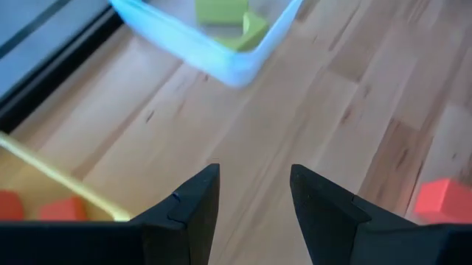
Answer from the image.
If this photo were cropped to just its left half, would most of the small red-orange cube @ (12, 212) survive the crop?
Yes
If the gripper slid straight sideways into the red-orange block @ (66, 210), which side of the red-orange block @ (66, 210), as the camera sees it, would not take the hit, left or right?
Left
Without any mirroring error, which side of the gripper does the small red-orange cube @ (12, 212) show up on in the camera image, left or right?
Left
